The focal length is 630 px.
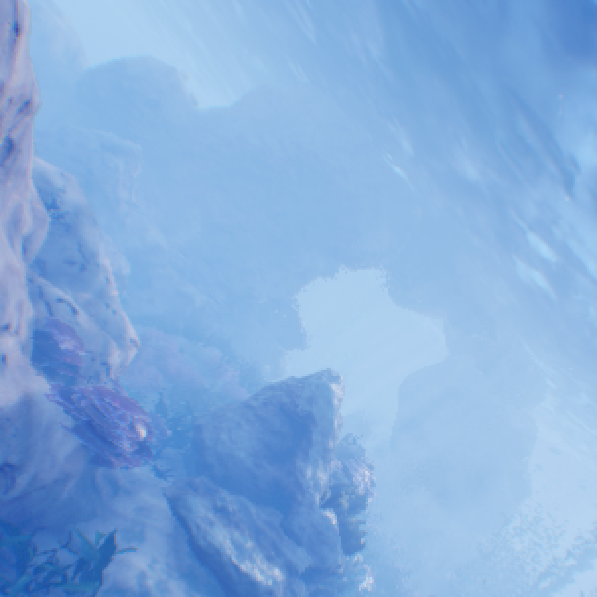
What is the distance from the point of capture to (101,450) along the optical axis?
9878 millimetres

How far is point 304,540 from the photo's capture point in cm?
1240

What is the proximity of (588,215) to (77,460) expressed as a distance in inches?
572

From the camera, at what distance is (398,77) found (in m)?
21.6

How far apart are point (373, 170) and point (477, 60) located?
45.1ft

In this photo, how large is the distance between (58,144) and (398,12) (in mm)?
12293

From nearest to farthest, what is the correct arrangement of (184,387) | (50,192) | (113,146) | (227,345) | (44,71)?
(50,192) → (184,387) → (113,146) → (227,345) → (44,71)

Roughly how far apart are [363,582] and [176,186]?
19.0 meters

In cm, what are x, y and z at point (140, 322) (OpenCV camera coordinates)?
(-563, 104, 2389)

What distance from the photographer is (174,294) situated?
82.6 ft

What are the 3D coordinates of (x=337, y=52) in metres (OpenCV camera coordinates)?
(1.60, -8.69, 24.77)

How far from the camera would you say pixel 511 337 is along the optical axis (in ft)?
111

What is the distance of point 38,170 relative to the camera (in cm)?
1389

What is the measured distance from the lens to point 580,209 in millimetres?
17500

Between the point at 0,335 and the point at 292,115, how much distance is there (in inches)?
881

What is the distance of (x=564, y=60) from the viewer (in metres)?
13.5

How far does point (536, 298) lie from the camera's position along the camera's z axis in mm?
26431

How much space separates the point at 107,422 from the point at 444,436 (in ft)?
91.5

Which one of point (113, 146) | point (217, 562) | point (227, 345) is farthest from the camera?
point (227, 345)

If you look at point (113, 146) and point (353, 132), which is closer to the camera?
point (113, 146)

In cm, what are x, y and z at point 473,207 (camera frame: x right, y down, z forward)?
(687, -337, 2474)

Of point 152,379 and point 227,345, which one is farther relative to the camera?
point 227,345

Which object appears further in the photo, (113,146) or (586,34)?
(113,146)
